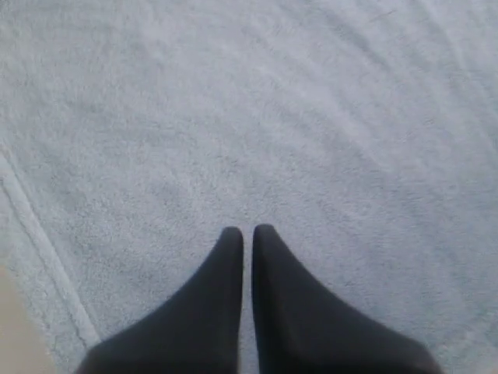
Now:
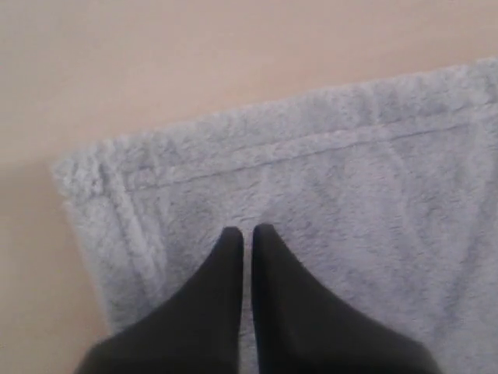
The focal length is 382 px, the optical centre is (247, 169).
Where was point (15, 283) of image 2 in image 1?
out of view
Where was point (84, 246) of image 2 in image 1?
out of view
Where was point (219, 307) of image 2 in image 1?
on the gripper
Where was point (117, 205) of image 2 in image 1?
out of view
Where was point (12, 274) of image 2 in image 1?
out of view
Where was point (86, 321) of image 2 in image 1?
out of view
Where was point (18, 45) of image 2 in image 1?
out of view
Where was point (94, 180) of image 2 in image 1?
out of view
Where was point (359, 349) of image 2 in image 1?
on the gripper
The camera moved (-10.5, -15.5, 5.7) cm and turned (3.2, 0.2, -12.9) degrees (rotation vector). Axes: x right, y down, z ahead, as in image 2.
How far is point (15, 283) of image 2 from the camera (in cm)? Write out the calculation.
Same point in image 1: out of view, so can't triangulate
Depth by eye ~ 13.7 cm
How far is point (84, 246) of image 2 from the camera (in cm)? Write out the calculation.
Same point in image 1: out of view, so can't triangulate
Depth by eye ~ 14.1 cm
